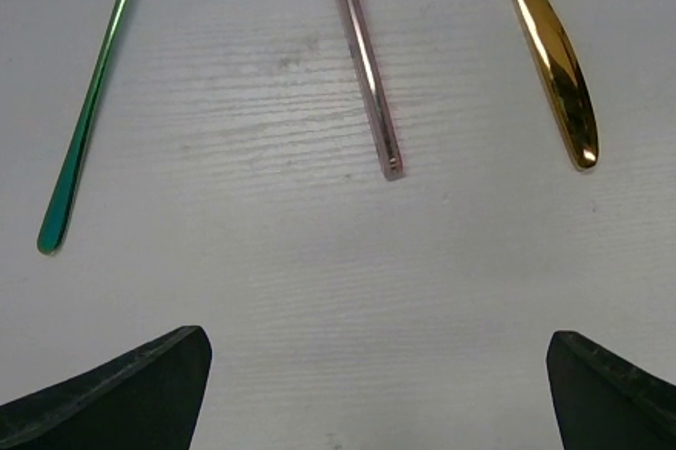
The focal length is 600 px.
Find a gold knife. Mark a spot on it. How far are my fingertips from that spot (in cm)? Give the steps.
Where the fingertips would meet: at (376, 342), depth ≈ 14.9 cm
Gold knife: at (544, 34), depth ≈ 26.8 cm
Ahead = object depth - fingertip depth = 26.8 - 14.9 = 11.9 cm
Right of the fingertips ≈ 7.1 cm
Down from the fingertips ≈ -12.4 cm
Straight-line distance = √(ahead² + right² + down²) = √(11.9² + 7.1² + (-12.4)²) = 18.6 cm
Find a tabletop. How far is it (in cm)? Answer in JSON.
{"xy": [375, 264], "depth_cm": 27.2}
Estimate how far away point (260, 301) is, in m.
0.27
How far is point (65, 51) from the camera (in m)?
0.28
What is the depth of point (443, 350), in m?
0.27
